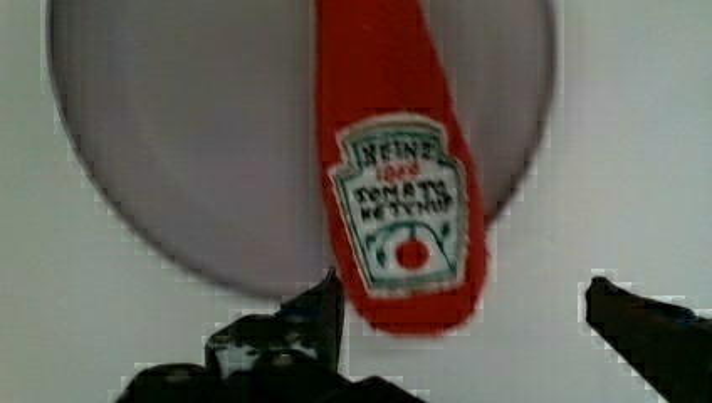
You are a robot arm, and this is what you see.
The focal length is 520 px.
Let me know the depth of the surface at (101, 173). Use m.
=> About 0.246 metres
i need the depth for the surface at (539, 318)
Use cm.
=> About 24.4 centimetres
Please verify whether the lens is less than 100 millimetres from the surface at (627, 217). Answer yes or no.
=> No
